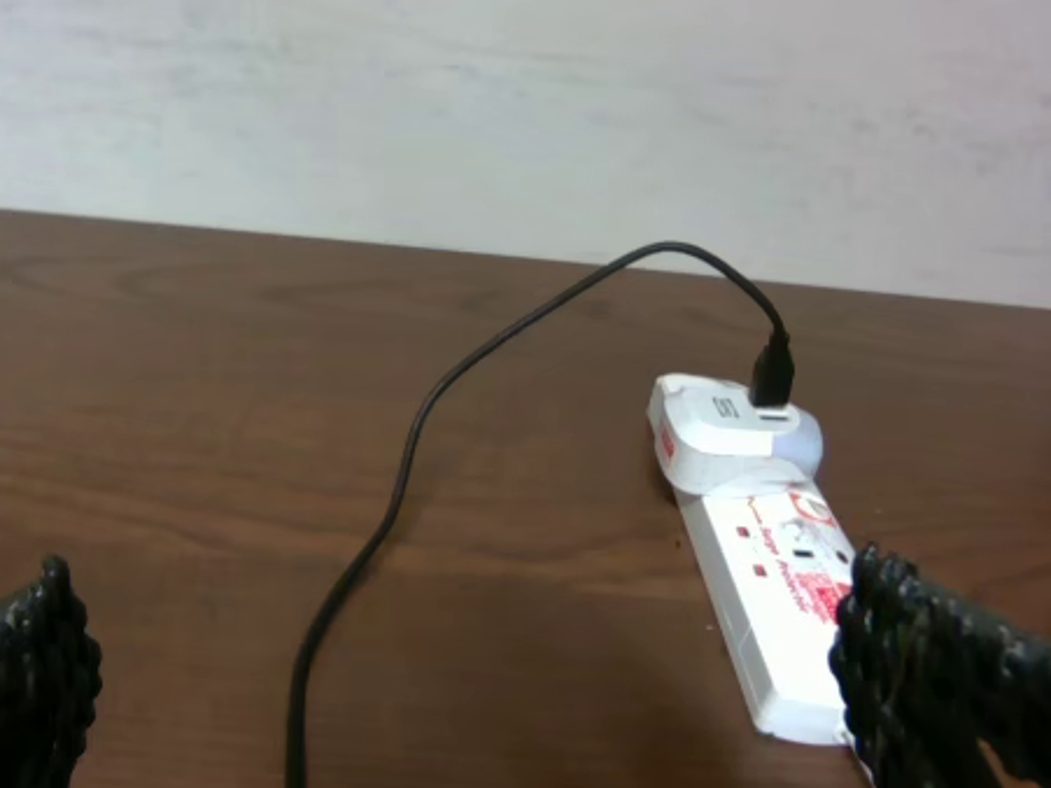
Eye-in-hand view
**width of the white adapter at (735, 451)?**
The white adapter at (735, 451): about 63 mm.

